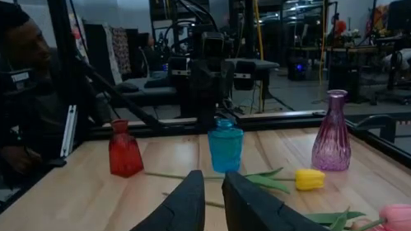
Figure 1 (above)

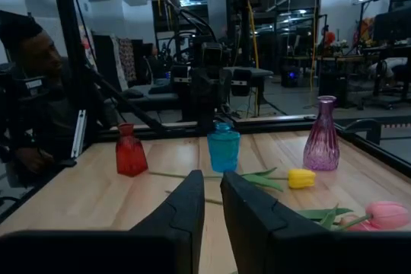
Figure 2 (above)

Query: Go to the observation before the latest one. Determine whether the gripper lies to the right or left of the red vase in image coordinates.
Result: Right.
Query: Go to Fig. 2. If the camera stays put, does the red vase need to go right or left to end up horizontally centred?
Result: Right.
